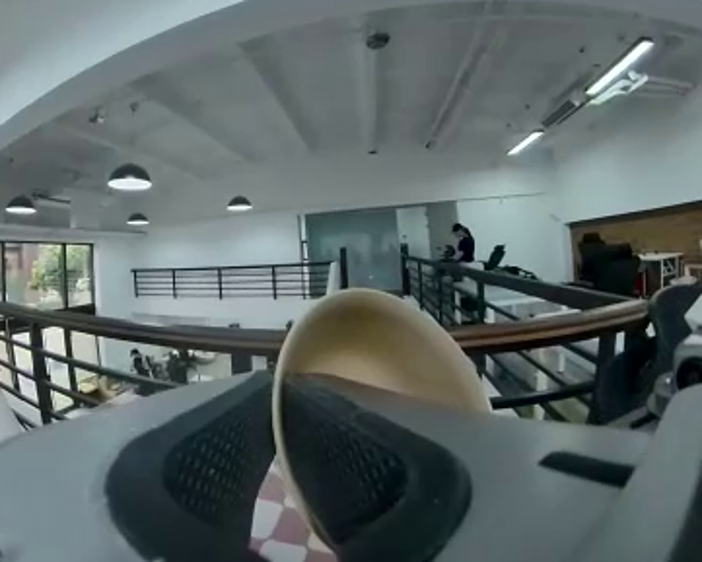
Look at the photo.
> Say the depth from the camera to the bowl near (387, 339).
15.9 cm.
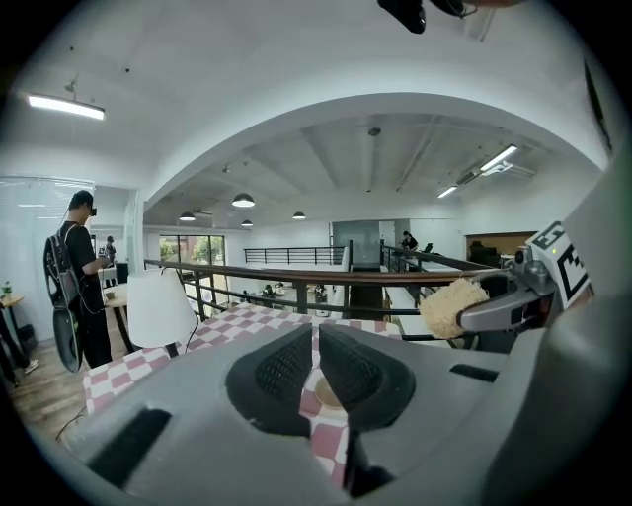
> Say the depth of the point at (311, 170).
447.9 cm.
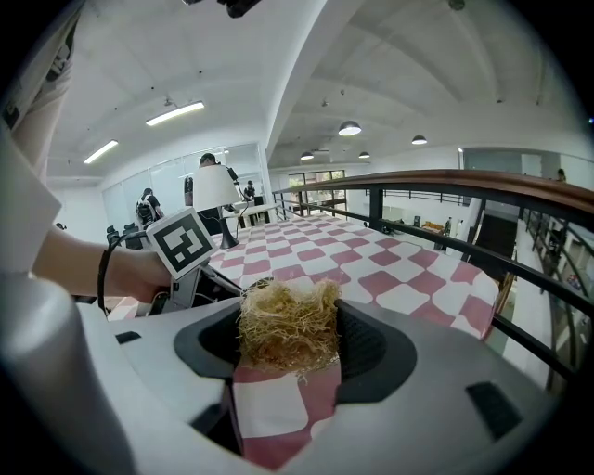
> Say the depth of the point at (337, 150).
566.0 cm.
